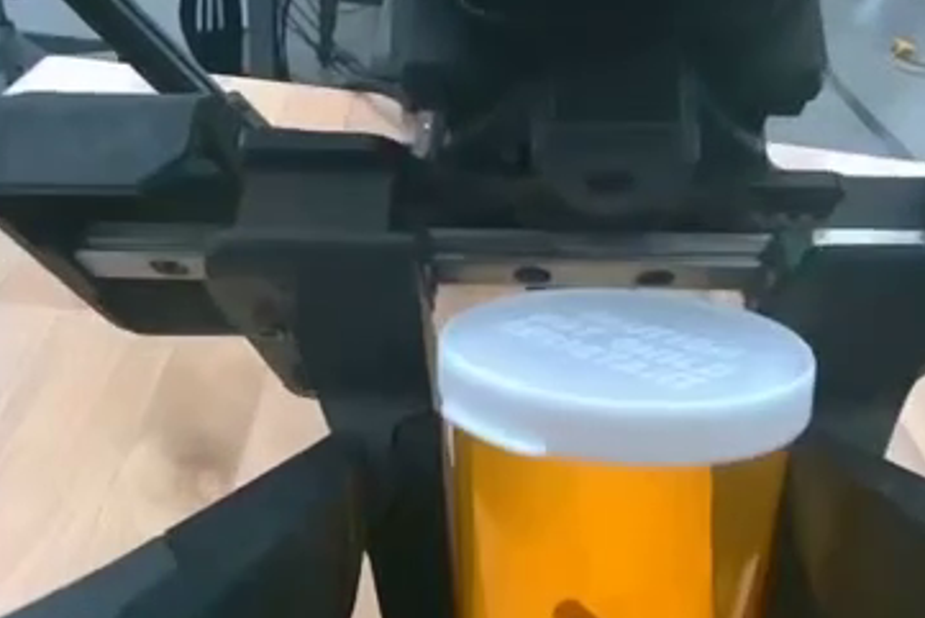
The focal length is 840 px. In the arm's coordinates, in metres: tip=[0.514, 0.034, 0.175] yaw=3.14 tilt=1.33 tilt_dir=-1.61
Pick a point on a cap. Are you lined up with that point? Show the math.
Cap: pixel (626, 375)
Going straight down, the gripper lands at: (583, 494)
Offset right in the picture: about -0.001 m
Offset up in the picture: about -0.007 m (as if seen from straight overhead; perspective puts the point's pixel above the landing spot)
Picture right, in the arm's axes = (cos(yaw), sin(yaw)) = (cos(3.14), sin(3.14)) = (-1.000, 0.002)
Picture up, in the arm's axes = (-sin(yaw), cos(yaw)) = (-0.002, -1.000)
Move = offset right * picture right + offset up * picture up = -0.001 * (-1.000, 0.002) + (-0.007) * (-0.002, -1.000) = (0.001, 0.007) m
Goal = tip + move = (0.514, 0.034) + (0.001, 0.007) = (0.515, 0.041) m
Distance to move = sqrt(0.001^2 + 0.007^2) = 0.007 m
Lined up (within 0.02 m)? 0.007 < 0.02, so yes
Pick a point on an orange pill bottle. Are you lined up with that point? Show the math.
Orange pill bottle: pixel (613, 585)
Going straight down, the gripper lands at: (583, 494)
Offset right in the picture: about 0.000 m
Offset up in the picture: about -0.020 m
Picture right, in the arm's axes = (cos(yaw), sin(yaw)) = (cos(3.14), sin(3.14)) = (-1.000, 0.002)
Picture up, in the arm's axes = (-sin(yaw), cos(yaw)) = (-0.002, -1.000)
Move = offset right * picture right + offset up * picture up = 0.000 * (-1.000, 0.002) + (-0.020) * (-0.002, -1.000) = (0.000, 0.020) m
Goal = tip + move = (0.514, 0.034) + (0.000, 0.020) = (0.514, 0.054) m
Distance to move = sqrt(0.000^2 + 0.020^2) = 0.02000 m
Lined up (within 0.02 m)? 0.02000 >= 0.02, so no
